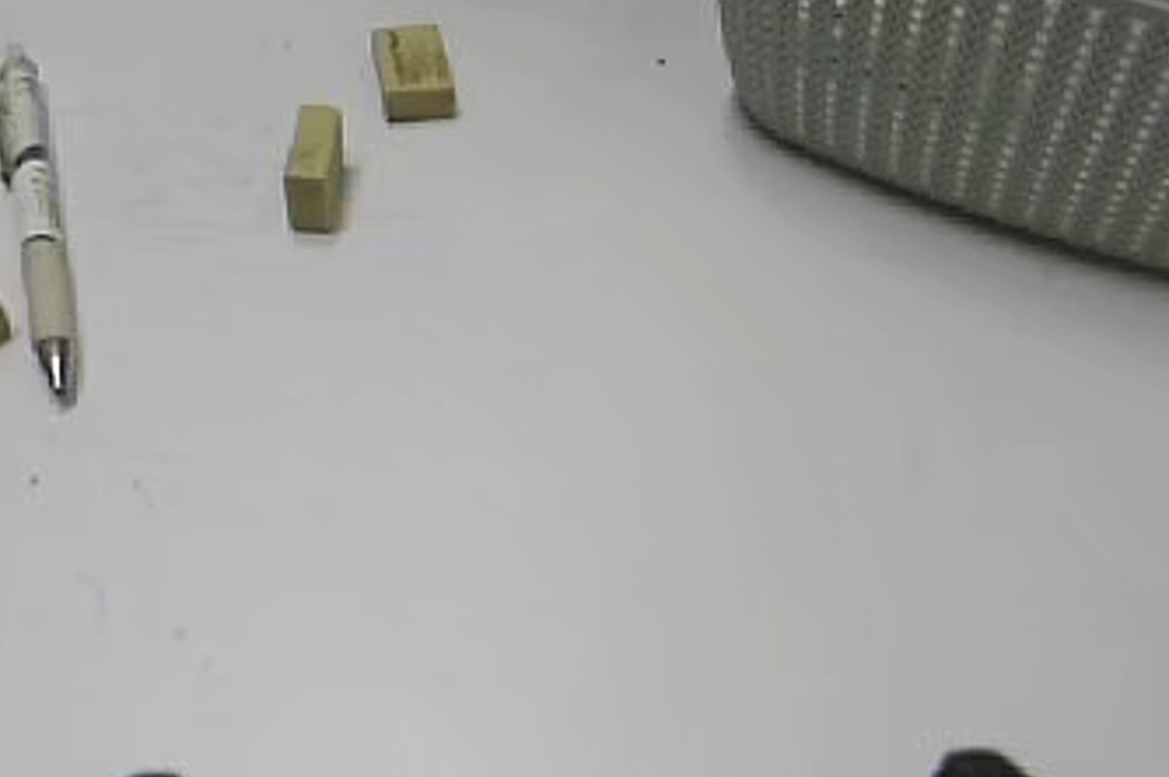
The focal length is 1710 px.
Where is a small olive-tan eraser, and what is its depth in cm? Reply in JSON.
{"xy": [313, 169], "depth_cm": 47.7}
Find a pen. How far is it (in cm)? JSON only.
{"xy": [15, 92], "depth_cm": 50.9}
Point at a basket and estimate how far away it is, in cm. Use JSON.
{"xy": [1114, 5], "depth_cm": 42.4}
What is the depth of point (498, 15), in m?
0.558
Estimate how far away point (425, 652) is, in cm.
40.1
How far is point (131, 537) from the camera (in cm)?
41.9
